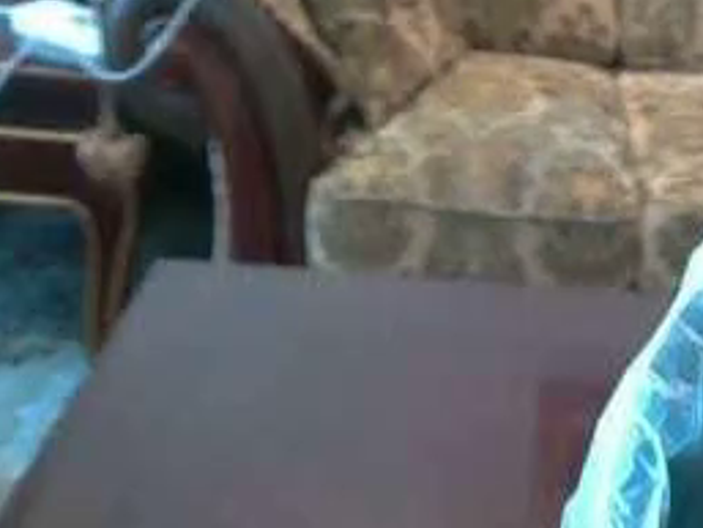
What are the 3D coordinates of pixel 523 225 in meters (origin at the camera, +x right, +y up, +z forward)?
(0.272, 0.048, 1.384)

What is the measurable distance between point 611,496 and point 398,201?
1.263 metres

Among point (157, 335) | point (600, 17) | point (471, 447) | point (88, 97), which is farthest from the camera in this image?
point (600, 17)

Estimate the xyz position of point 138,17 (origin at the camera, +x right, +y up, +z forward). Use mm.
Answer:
(-308, 276, 1458)

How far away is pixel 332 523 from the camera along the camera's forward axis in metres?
0.753

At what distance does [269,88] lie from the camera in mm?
1454

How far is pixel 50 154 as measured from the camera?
64.19 inches

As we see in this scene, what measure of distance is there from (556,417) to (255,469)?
0.937 ft

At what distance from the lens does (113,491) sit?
0.801 metres

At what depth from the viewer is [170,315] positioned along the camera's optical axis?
101.1 cm

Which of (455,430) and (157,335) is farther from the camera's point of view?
(157,335)

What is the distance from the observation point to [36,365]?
1886 millimetres

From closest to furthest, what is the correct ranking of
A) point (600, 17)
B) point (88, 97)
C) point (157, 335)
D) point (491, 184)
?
1. point (157, 335)
2. point (491, 184)
3. point (88, 97)
4. point (600, 17)

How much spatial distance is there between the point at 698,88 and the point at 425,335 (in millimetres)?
1001

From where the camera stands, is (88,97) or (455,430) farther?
(88,97)

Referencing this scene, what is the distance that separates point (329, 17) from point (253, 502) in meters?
0.880

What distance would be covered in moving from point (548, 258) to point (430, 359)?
0.520 meters

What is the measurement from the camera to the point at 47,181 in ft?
5.406

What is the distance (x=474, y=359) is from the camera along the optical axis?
3.061ft

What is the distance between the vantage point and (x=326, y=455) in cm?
82.1

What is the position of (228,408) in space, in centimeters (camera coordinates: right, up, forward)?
(-11.1, -10.3, 88.1)

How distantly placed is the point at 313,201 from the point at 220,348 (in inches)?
21.22

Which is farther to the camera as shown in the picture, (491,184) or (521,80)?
(521,80)
